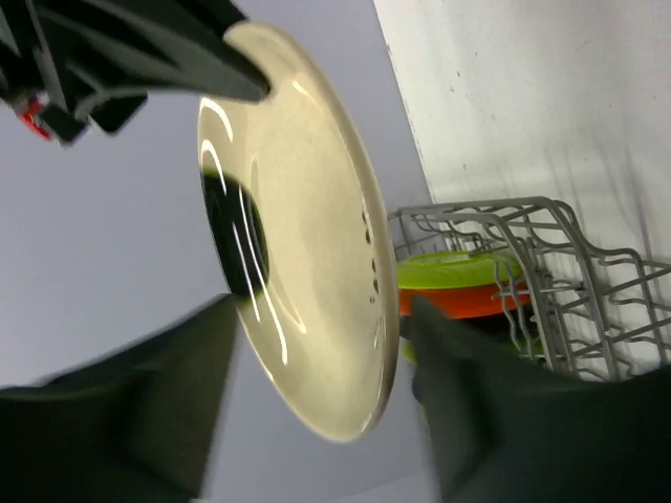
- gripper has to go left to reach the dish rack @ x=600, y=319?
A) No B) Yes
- A
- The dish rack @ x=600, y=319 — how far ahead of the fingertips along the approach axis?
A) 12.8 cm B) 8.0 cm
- B
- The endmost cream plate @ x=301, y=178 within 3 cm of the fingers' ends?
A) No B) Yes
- A
